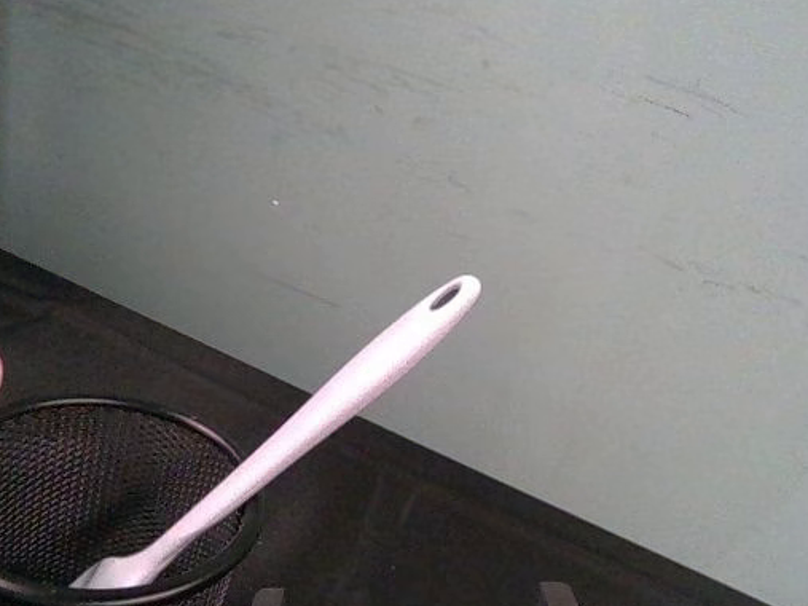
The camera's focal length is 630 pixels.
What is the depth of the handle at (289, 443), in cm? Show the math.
True size ≈ 13.3 cm
Endpoints: (148, 567), (477, 279)
Apparent size = √((477 - 148)² + (567 - 279)²) = 437 px
Depth = focal length · true size / apparent size = 630 · 13.3 / 437 = 19.2 cm
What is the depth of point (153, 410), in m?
0.214
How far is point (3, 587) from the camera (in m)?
0.139
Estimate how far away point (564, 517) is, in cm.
41.5
